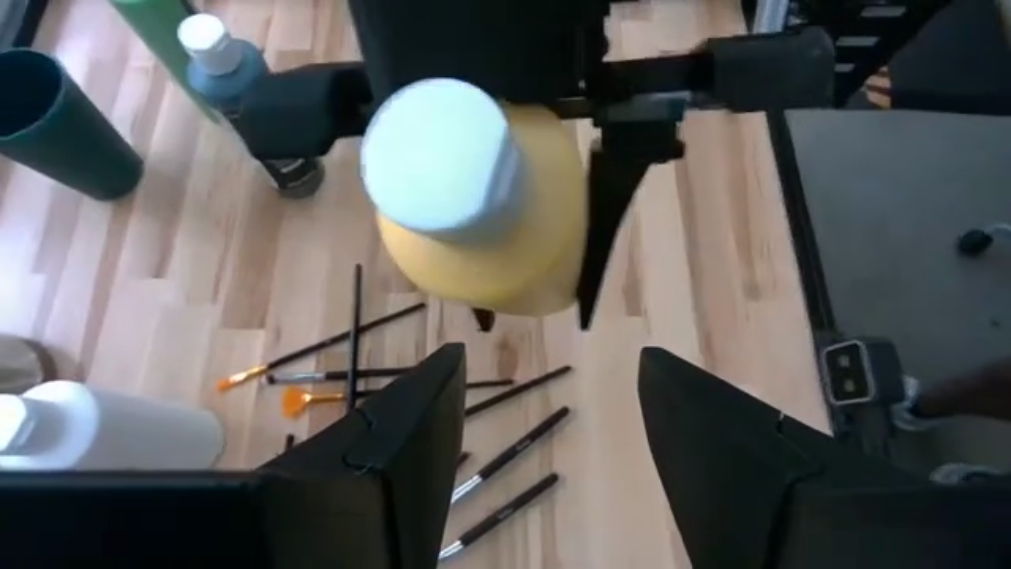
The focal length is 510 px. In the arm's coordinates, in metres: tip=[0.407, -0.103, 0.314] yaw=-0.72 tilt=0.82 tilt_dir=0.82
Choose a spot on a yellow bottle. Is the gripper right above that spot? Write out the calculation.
Yellow bottle: pixel (473, 199)
Going straight down, the gripper lands at: (509, 498)
Error right in the picture ≈ -0.017 m
Error up in the picture ≈ 0.017 m
Picture right, in the arm's axes = (cos(yaw), sin(yaw)) = (cos(-0.72), sin(-0.72)) = (0.752, -0.659)
Picture up, in the arm's axes = (-sin(yaw), cos(yaw)) = (0.659, 0.752)
Move = error right * picture right + error up * picture up = -0.017 * (0.752, -0.659) + 0.017 * (0.659, 0.752) = (-0.002, 0.024) m
Goal = tip + move = (0.407, -0.103) + (-0.002, 0.024) = (0.405, -0.079) m
Length of the move = sqrt((-0.002)^2 + 0.024^2) = 0.024 m
Lined up (within 0.02 m)? 0.024 >= 0.02, so no
